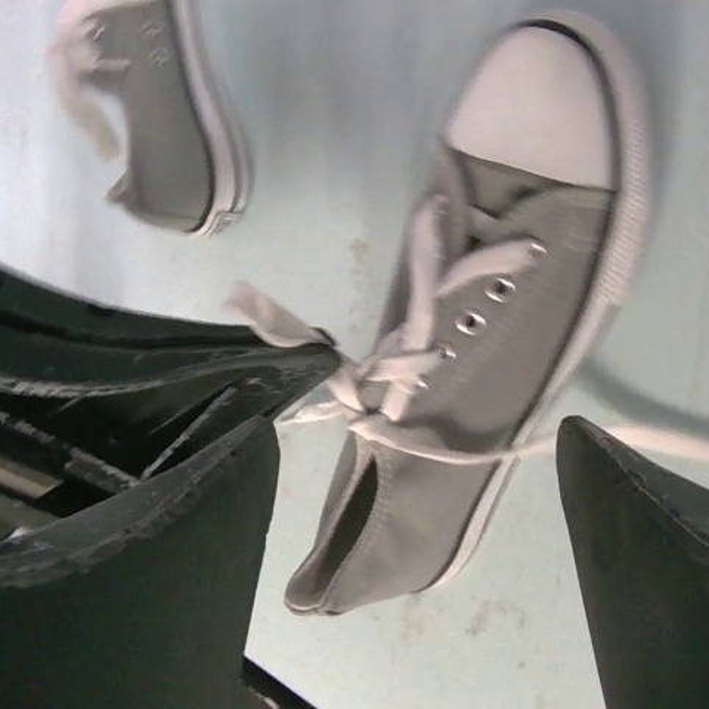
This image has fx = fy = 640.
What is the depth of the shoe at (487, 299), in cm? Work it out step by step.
Physical size ≈ 24.1 cm
Edges: (323, 613), (621, 45)
Apparent size = √((621 − 323)² + (613 − 45)²) = 641 px
Distance = focal length × physical size ÷ apparent size = 640 × 24.1 ÷ 641 = 24.1 cm
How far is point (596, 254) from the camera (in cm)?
22.6
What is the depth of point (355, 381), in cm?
24.1
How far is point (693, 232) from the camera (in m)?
0.233
